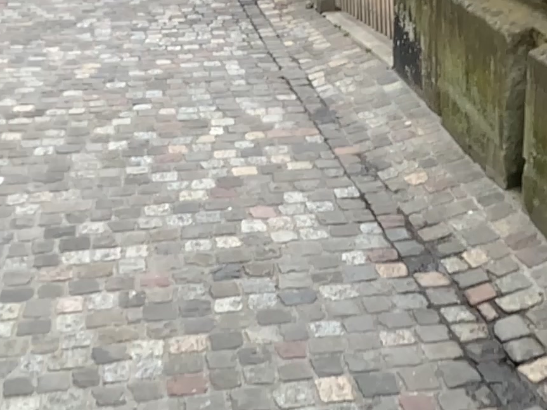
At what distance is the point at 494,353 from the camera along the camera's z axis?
2.63 meters

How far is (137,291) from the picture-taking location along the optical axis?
118 inches

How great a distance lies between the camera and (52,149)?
415cm

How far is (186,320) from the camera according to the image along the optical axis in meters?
2.84

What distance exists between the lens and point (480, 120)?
3.65 m

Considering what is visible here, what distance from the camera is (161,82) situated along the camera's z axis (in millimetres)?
4936

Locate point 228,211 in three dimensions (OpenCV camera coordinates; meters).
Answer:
(-0.16, 0.02, 3.53)

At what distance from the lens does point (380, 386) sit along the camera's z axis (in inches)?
99.4

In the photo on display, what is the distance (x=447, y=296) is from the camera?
9.54 feet

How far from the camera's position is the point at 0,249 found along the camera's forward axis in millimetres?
3298

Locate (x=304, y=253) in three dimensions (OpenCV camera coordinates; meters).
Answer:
(0.10, 0.15, 3.21)
